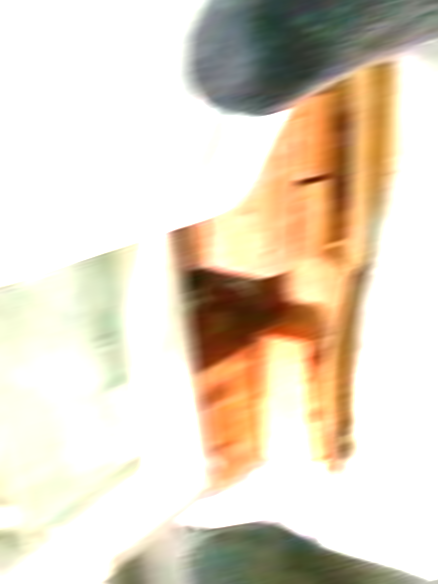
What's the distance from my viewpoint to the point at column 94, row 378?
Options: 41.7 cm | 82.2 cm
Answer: 82.2 cm
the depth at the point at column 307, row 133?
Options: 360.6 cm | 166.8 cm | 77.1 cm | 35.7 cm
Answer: 77.1 cm
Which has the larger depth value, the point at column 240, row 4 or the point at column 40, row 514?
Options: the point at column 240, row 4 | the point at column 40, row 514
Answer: the point at column 40, row 514
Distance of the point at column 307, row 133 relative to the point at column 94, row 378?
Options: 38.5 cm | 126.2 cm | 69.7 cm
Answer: 38.5 cm
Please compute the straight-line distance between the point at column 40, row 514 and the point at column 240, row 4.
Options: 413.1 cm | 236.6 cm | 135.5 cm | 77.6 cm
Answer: 77.6 cm
